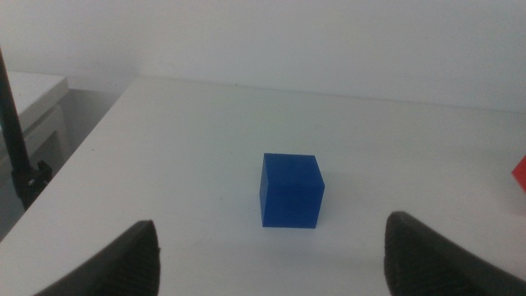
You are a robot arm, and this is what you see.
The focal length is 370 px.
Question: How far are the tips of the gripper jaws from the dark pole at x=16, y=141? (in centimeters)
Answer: I'd put it at 43 centimeters.

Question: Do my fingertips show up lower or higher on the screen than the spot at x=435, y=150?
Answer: In the photo, the fingertips appear lower than the spot at x=435, y=150.

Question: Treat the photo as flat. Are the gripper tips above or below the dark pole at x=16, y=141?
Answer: In the photo, the gripper tips are below the dark pole at x=16, y=141.

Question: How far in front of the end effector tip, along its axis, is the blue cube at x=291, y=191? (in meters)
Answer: Approx. 0.18 meters.

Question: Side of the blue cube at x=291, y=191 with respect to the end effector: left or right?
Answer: It's right for the blue cube at x=291, y=191.

